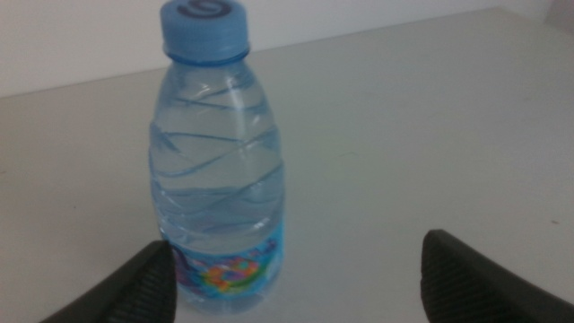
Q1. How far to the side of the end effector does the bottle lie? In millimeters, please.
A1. left by 36 mm

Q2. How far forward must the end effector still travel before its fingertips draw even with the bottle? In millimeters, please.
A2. 88 mm

